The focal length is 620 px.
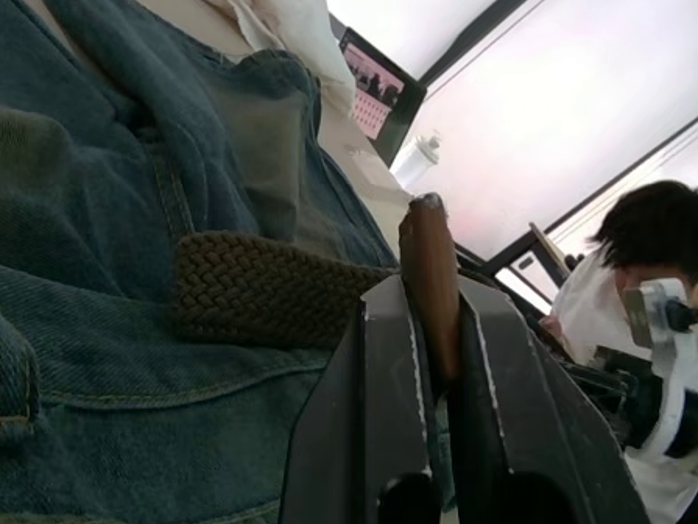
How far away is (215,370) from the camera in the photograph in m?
0.202

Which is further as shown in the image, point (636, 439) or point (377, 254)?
point (377, 254)

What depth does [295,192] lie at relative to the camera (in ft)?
1.212

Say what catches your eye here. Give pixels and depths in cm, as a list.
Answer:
- person [670, 222]: 90.0 cm

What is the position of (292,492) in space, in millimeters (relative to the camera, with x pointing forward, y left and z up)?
(62, 6, -23)

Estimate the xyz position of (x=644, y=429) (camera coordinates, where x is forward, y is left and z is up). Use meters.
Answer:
(0.352, -0.173, -0.098)

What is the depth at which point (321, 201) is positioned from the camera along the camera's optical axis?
1.468 ft

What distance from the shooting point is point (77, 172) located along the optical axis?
0.744 feet

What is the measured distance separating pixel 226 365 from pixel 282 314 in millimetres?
27

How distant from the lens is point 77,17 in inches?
12.57

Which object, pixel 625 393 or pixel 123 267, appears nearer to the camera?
pixel 123 267

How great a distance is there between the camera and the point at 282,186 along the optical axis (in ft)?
1.182

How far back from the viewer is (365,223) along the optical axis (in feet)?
1.641

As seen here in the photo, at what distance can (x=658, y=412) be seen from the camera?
13.83 inches

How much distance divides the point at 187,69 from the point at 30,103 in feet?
0.568

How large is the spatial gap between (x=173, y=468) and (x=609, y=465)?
0.131m

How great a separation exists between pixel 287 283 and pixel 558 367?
15.6 centimetres
